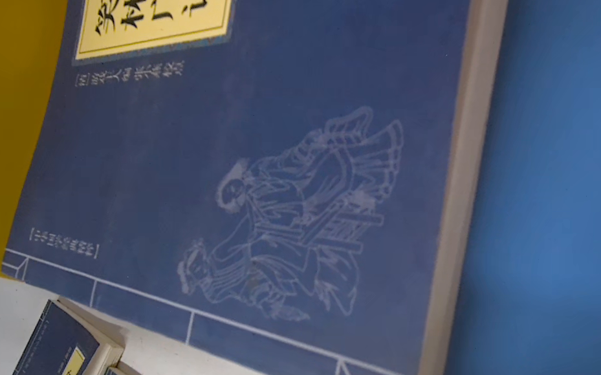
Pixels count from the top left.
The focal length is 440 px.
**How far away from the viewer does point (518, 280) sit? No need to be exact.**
That's 4 in.

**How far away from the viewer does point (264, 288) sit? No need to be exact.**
That's 4 in.

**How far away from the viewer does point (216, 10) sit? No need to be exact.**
That's 6 in.

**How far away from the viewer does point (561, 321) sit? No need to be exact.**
That's 3 in.

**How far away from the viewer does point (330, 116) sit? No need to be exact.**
That's 4 in.

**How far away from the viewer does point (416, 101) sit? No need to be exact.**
That's 4 in.

